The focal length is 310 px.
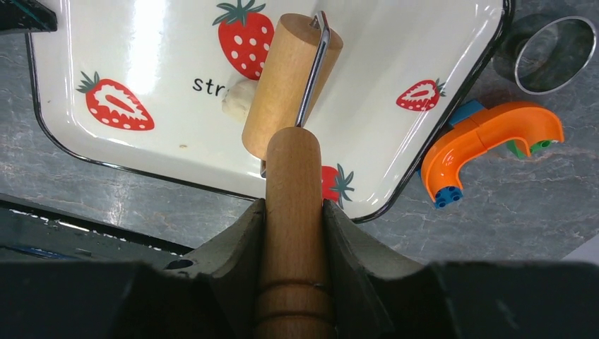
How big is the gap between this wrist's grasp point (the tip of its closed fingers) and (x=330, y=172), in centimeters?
18.8

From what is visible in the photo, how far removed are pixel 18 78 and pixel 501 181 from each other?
1.634 ft

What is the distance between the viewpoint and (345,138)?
0.310 metres

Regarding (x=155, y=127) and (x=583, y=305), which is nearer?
(x=583, y=305)

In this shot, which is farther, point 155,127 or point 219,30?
point 155,127

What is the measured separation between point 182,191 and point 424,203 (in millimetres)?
283

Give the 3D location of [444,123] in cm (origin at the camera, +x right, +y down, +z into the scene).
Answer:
(14.3, -4.6, 29.6)

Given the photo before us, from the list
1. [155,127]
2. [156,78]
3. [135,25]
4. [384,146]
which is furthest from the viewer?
[384,146]

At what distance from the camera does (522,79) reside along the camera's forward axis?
0.901 feet

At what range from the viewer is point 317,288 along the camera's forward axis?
4.12 inches

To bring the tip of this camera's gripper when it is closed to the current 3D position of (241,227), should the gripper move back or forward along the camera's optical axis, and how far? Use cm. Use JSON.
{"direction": "back", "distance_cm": 4.3}

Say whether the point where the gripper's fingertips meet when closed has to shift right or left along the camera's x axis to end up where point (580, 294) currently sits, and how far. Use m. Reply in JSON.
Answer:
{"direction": "right", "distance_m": 0.031}

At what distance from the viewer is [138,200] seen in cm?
34.5

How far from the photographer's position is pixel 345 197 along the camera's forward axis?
35.3 cm

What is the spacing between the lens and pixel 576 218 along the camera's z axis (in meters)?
0.393

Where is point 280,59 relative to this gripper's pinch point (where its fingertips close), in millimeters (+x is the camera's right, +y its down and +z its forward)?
(-9, -81, 26)

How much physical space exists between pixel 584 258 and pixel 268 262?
54.7cm

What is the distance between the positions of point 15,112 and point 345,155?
31.7 cm

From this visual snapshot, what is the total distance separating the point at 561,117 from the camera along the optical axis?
0.310 m

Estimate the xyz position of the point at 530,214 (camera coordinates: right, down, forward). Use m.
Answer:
(0.296, 0.055, 0.385)

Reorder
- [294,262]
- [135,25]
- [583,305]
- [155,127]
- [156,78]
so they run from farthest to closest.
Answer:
[155,127], [156,78], [135,25], [294,262], [583,305]

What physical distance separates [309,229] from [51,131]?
0.977 ft

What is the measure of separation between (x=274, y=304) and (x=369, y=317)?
0.044m

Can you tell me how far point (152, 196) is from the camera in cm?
34.2

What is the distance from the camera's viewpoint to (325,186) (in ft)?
1.126

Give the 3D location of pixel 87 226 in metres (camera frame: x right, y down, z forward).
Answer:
(-0.252, 0.066, 0.362)

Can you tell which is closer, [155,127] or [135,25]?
[135,25]
